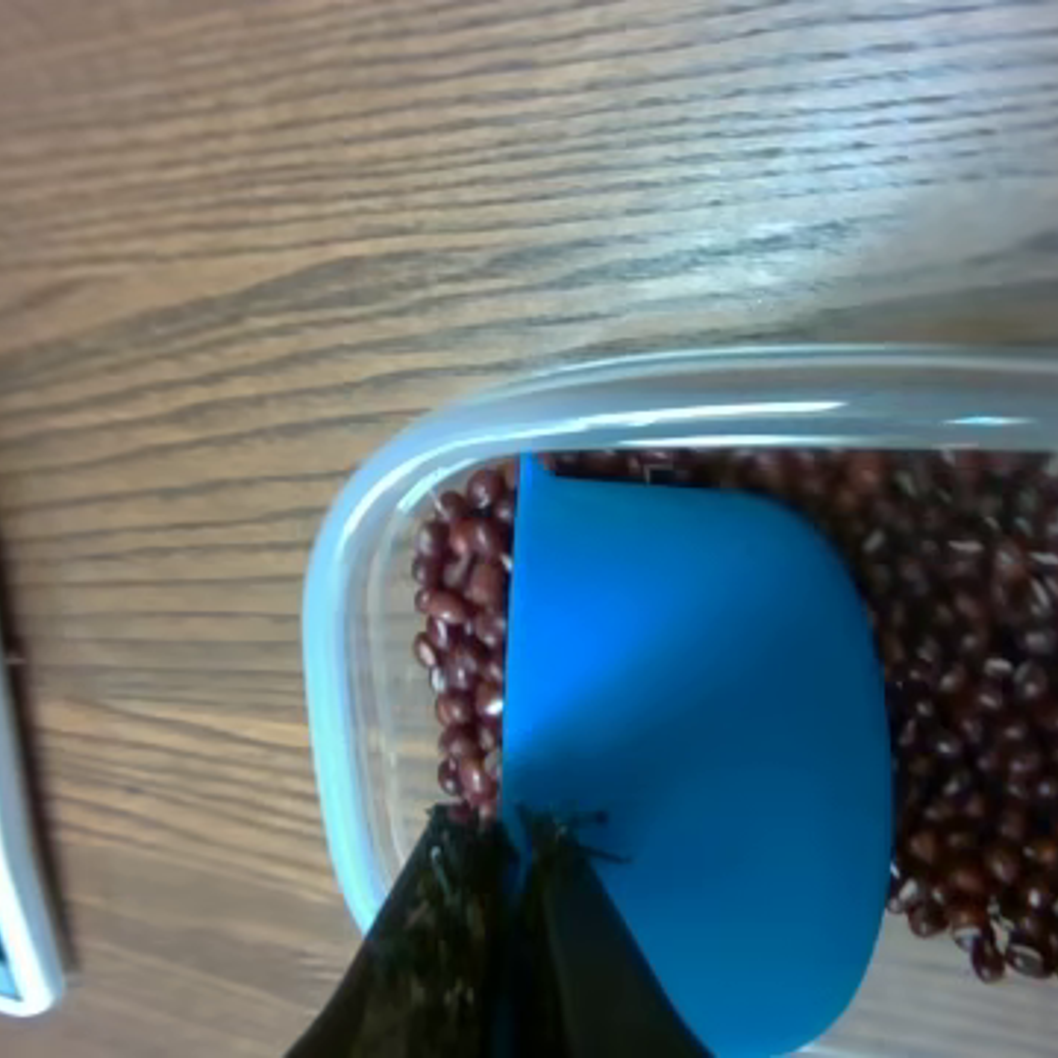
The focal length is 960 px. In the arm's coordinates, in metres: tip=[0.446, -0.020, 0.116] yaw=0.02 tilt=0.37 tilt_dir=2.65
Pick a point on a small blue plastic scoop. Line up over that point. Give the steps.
Small blue plastic scoop: pixel (692, 662)
Going straight down, the gripper lands at: (554, 818)
Error right in the picture ≈ 0.012 m
Error up in the picture ≈ 0.014 m
Picture right, in the arm's axes = (cos(yaw), sin(yaw)) = (cos(0.02), sin(0.02)) = (1.000, 0.020)
Picture up, in the arm's axes = (-sin(yaw), cos(yaw)) = (-0.020, 1.000)
Move = error right * picture right + error up * picture up = 0.012 * (1.000, 0.020) + 0.014 * (-0.020, 1.000) = (0.012, 0.014) m
Goal = tip + move = (0.446, -0.020) + (0.012, 0.014) = (0.458, -0.006) m
Distance to move = sqrt(0.012^2 + 0.014^2) = 0.018 m
Lined up already (within 0.02 m)? 0.018 < 0.02, so yes
